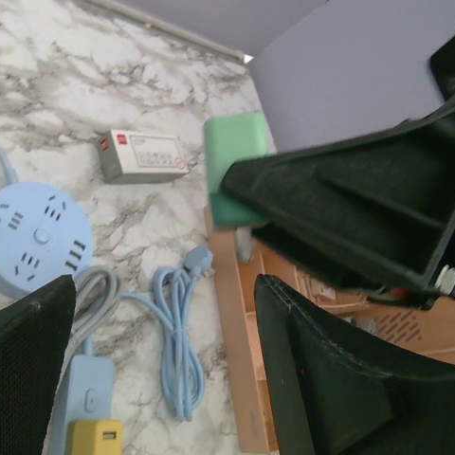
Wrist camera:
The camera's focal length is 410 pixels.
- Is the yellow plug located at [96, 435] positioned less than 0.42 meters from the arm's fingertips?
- Yep
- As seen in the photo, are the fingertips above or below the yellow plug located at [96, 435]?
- The fingertips appear above the yellow plug located at [96, 435] in the photo.
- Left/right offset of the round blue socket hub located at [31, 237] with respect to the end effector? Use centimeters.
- For the round blue socket hub located at [31, 237]: 12.9 centimeters to the left.
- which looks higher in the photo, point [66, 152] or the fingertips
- In the photo, point [66, 152] appears higher than the fingertips.
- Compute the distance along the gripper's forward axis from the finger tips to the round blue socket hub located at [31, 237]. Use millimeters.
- Estimated 153 millimeters.
